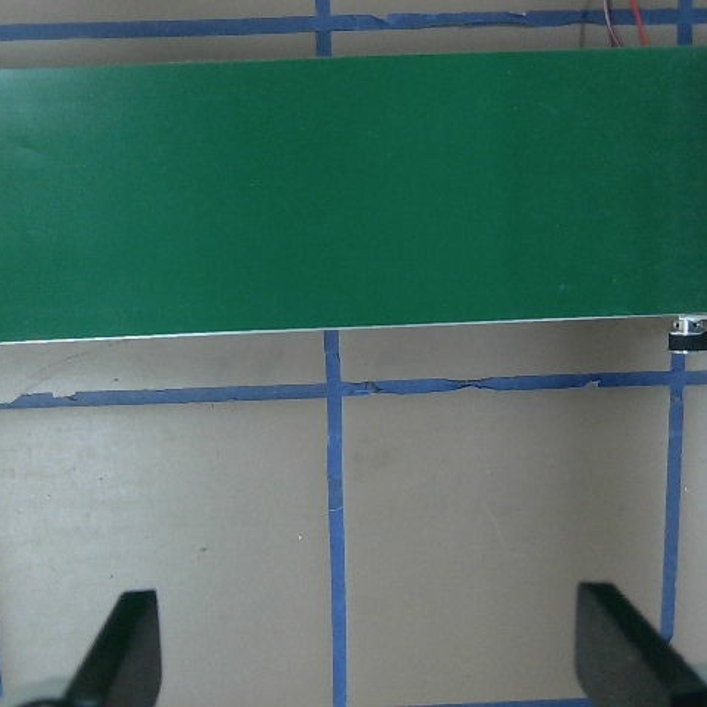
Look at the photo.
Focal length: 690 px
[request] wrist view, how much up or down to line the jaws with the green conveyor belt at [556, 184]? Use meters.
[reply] 0.127 m up
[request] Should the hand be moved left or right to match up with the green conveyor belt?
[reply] Right
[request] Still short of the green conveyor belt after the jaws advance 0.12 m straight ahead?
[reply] Yep
